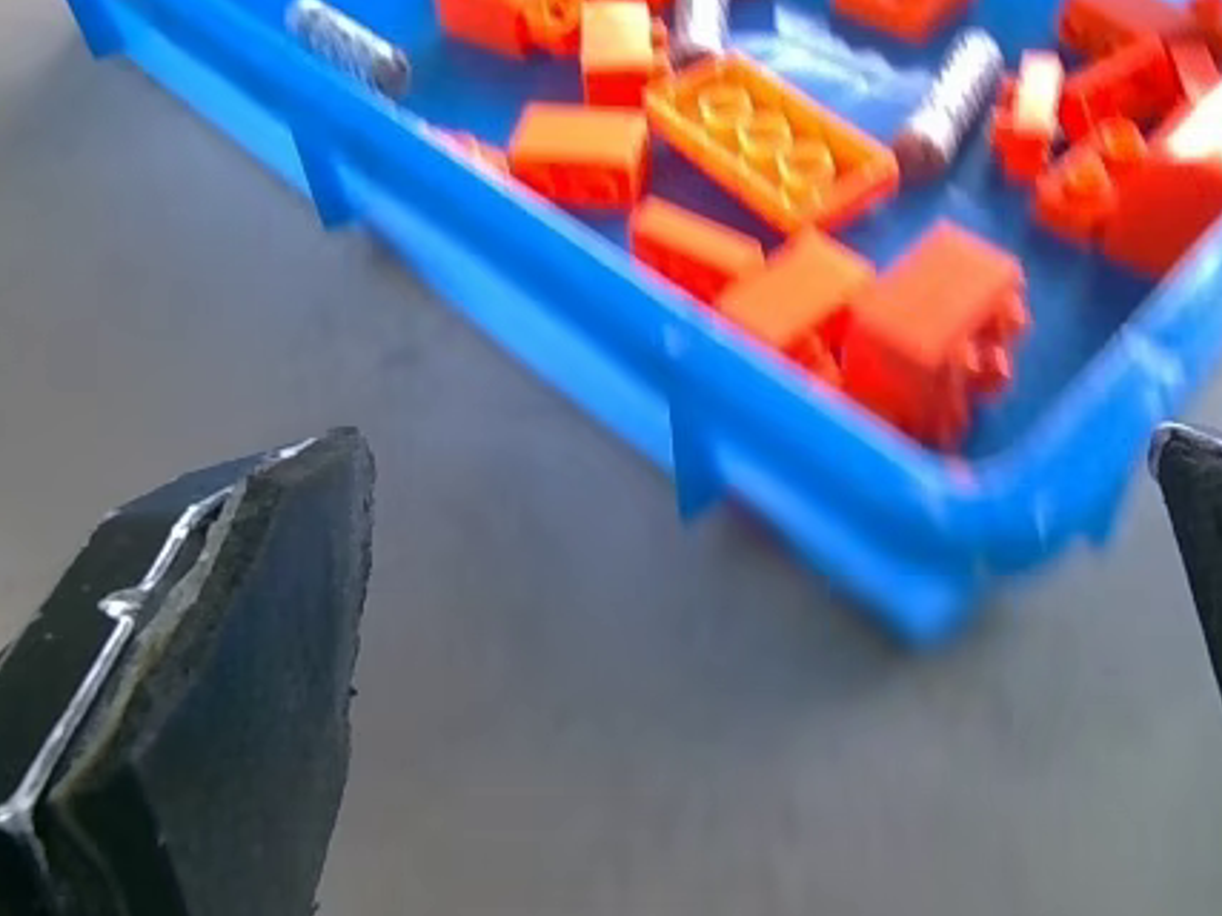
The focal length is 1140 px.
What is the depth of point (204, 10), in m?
0.236
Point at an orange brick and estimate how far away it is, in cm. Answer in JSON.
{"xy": [573, 153], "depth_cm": 26.5}
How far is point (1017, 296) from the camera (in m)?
0.217
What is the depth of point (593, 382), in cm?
21.8
